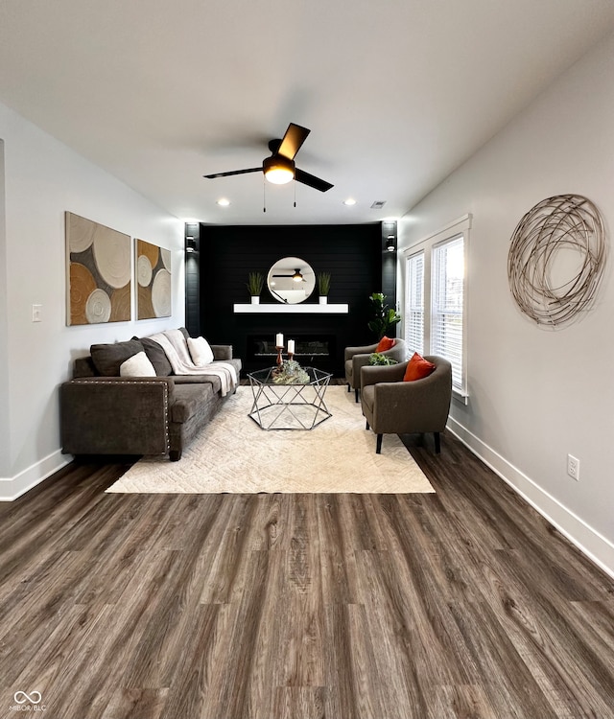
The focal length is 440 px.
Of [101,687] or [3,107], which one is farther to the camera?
[3,107]

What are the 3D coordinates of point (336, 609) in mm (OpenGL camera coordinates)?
(120, -1028, -1796)

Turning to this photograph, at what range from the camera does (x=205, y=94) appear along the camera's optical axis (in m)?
2.70

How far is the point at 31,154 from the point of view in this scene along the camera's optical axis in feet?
10.1

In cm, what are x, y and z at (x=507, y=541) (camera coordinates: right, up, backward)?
(108, -97, -234)

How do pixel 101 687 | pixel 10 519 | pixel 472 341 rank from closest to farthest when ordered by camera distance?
1. pixel 101 687
2. pixel 10 519
3. pixel 472 341

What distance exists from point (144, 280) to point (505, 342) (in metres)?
4.00

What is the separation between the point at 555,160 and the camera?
2551 millimetres

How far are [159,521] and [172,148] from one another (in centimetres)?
291

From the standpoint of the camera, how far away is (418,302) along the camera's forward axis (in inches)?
239

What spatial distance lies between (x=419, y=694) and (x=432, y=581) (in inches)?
24.9

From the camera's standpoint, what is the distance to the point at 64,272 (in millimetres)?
3484

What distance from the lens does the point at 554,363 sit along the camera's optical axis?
8.50 feet

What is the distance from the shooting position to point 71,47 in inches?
86.9

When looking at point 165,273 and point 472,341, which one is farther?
point 165,273

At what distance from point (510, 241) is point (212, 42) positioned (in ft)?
7.39

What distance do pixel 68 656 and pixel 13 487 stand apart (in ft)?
5.85

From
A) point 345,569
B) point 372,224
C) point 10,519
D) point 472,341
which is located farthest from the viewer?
point 372,224

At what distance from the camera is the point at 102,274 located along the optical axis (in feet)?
13.3

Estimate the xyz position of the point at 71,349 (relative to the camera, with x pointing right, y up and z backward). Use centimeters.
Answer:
(-197, 8, -365)

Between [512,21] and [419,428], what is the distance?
2720 millimetres

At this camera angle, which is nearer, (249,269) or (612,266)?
(612,266)

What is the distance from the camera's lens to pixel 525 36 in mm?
2129
